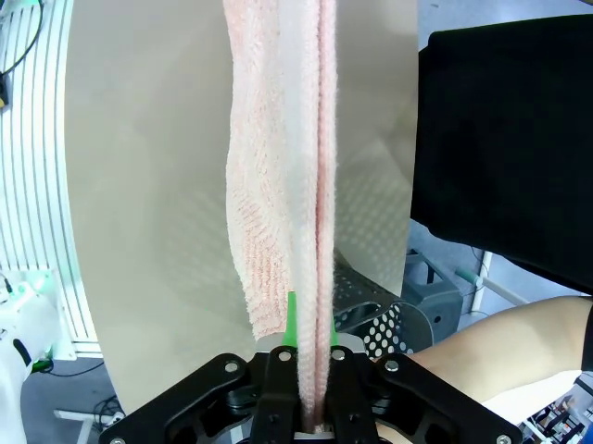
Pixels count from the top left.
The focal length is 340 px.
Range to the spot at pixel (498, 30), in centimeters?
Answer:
That's 39.1 centimeters.
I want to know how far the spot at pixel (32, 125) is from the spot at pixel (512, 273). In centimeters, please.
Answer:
Best guess: 257.7 centimeters.
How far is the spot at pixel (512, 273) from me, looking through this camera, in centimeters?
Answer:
199.2 centimeters.
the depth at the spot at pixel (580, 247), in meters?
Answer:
I'd estimate 0.304 meters.
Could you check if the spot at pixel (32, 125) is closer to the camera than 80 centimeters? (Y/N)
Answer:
Y.
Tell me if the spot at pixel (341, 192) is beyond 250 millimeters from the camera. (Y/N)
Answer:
Y.
